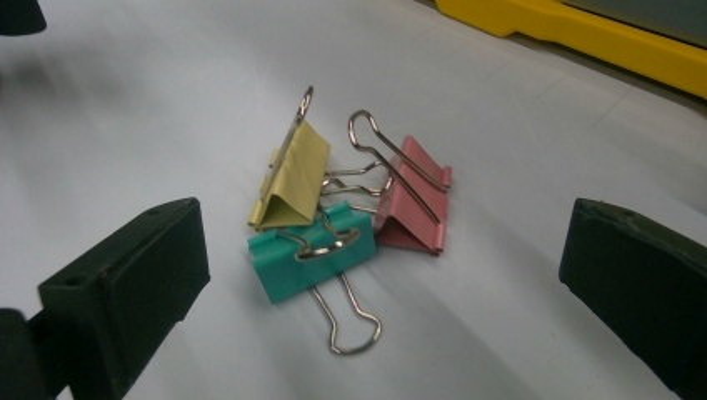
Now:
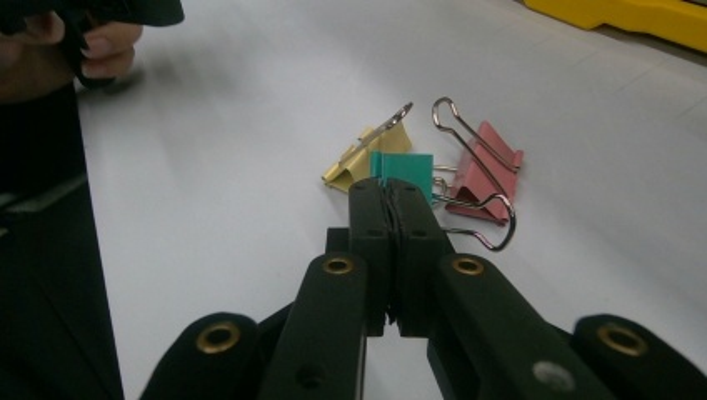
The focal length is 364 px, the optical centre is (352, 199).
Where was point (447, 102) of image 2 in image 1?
[365, 116]
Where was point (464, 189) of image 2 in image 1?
[391, 218]
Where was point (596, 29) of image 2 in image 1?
[508, 37]
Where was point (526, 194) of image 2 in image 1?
[458, 215]
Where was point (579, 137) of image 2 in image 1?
[505, 148]
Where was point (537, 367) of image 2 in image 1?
on the gripper
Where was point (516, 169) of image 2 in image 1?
[445, 188]
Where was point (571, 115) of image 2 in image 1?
[494, 125]
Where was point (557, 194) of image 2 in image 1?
[490, 213]
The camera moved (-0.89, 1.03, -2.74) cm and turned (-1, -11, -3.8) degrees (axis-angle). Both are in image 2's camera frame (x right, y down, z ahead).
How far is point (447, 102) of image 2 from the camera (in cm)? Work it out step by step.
Match in image 1: (365, 116)
Lens distortion: small
With the camera's turn undone = (365, 116) rotated by (1, 11, 3.8) degrees = (442, 110)
Disparity in y = 110 - 102 = 8 px, too small to triangulate
Depth ≈ 21.5 cm
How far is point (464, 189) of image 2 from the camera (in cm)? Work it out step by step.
Match in image 1: (391, 218)
Lens distortion: small
With the camera's turn undone = (391, 218) rotated by (1, 11, 3.8) degrees = (463, 217)
Disparity in y = 217 - 189 = 28 px
Pixels from centre = 217 - 199 = 18 px
Depth = (focal length * move down - pixels from centre * move ahead) / disparity = (364 * 1.03 - 18 * (-2.74)) / 28 = (374.92 - (-49.32)) / 28 = 424.24 / 28 = 15.2 cm
